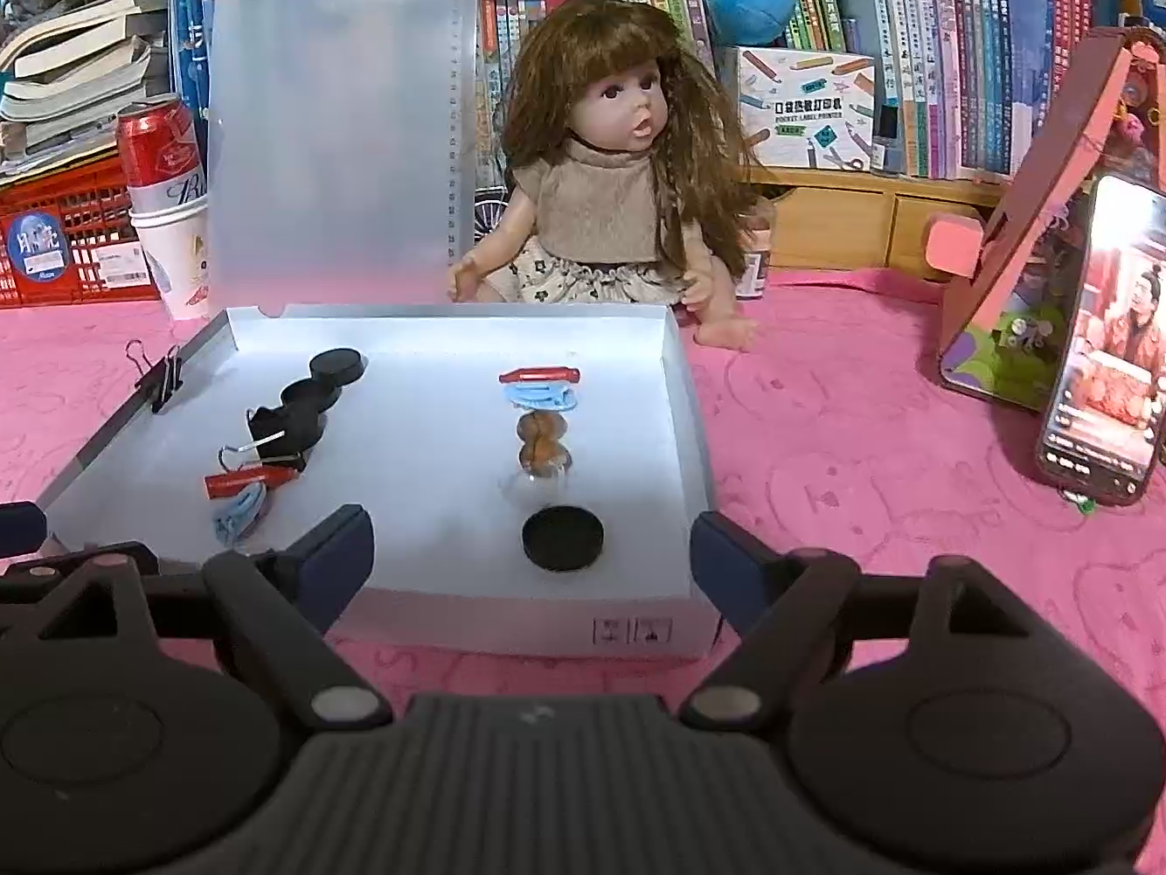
Cropping in from just one edge, from which edge, bottom or top, would the black disc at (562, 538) survive longer than the red clip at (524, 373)? top
Someone says the black disc is farther from the camera than the doll. Are they right? no
